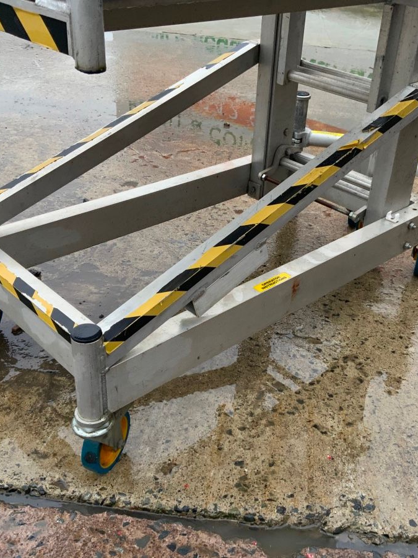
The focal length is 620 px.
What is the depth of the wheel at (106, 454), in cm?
121.3
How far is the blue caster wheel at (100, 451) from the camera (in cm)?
121.3
